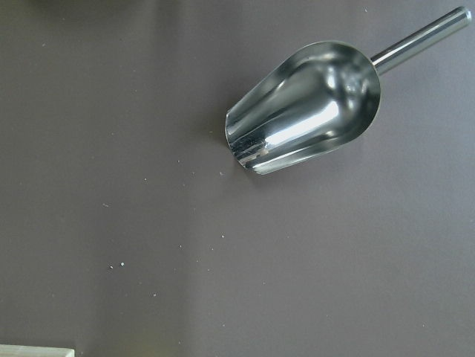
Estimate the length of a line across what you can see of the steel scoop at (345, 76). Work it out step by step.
Actual size ≈ 8.2 cm
Opposite edges: (317, 42), (376, 113)
Size in the image = √((376 − 317)² + (113 − 42)²) = 92 px
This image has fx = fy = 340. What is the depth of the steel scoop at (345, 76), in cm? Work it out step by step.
Depth = focal length × actual size ÷ size in the image = 340 × 8.2 ÷ 92 = 30.3 cm
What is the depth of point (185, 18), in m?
0.347
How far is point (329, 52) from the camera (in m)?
0.307
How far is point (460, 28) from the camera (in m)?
0.296
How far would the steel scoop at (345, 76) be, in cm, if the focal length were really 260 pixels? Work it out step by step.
Depth = focal length × actual size ÷ size in the image = 260 × 8.2 ÷ 92 = 23.2 cm
